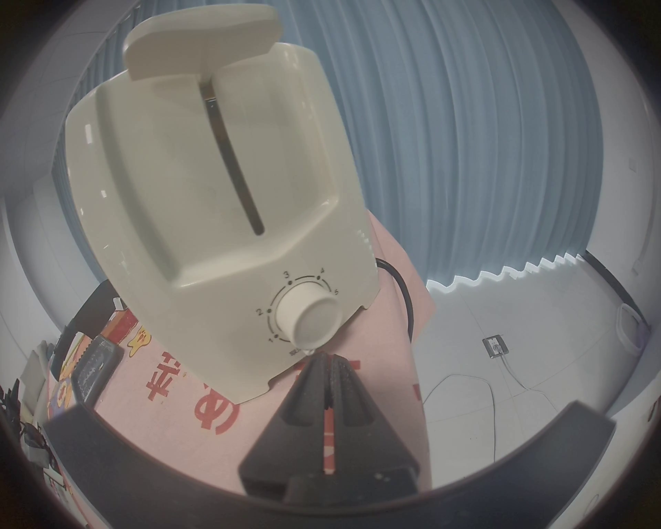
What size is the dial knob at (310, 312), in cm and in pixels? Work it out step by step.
Real size ~ 2.7 cm
Opposite edges: (286, 338), (330, 291)
Apparent size = sqrt((330 - 286)**2 + (338 - 291)**2) = 64 px
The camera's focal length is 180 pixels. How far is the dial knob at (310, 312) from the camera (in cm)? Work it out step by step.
Distance = focal length * real size / apparent size = 180 * 2.7 / 64 = 7.6 cm
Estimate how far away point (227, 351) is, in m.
0.067
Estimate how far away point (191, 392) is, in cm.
9.0
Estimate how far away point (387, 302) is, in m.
0.127
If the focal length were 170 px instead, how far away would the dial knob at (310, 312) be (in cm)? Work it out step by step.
Distance = focal length * real size / apparent size = 170 * 2.7 / 64 = 7.2 cm
